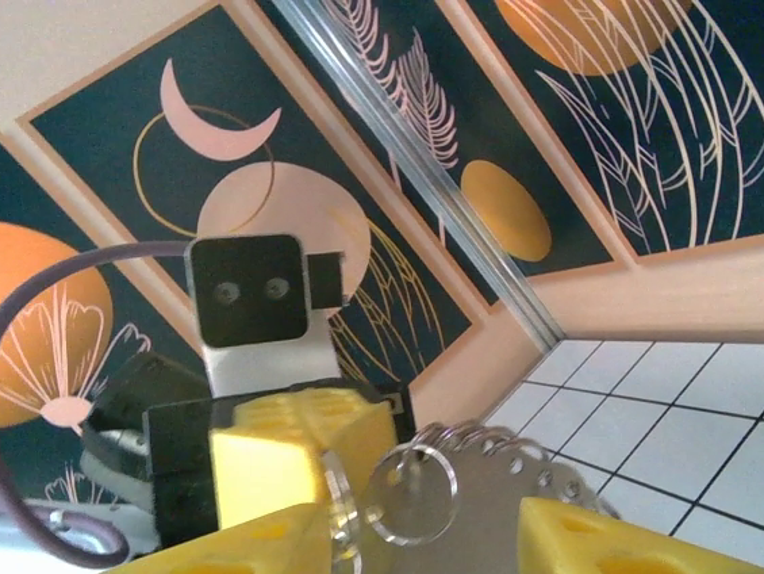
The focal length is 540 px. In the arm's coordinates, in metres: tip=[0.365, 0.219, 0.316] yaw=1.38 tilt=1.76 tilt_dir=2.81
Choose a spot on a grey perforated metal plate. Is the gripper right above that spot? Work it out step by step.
Grey perforated metal plate: pixel (483, 548)
Where the gripper would land: below the image
Error right in the image: about 0.000 m
Error up in the image: about 0.021 m
Image right, in the arm's axes = (cos(yaw), sin(yaw)) = (cos(1.38), sin(1.38)) = (0.190, 0.982)
Image up, in the arm's axes = (-sin(yaw), cos(yaw)) = (-0.982, 0.190)
Move = error right * image right + error up * image up = 0.000 * (0.190, 0.982) + 0.021 * (-0.982, 0.190) = (-0.021, 0.004) m
Target = tip + move = (0.365, 0.219) + (-0.021, 0.004) = (0.344, 0.223) m
Length of the move = sqrt((-0.021)^2 + 0.004^2) = 0.021 m
Lined up (within 0.02 m)? 0.021 >= 0.02, so no
